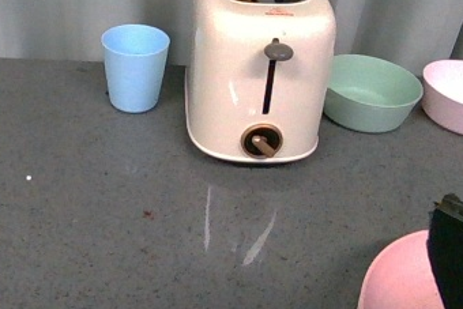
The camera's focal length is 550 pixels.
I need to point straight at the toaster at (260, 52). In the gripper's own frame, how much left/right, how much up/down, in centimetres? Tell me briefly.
Move 8.8 cm right and 13.6 cm down.
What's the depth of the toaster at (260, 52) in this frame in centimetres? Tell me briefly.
About 48.5 cm.
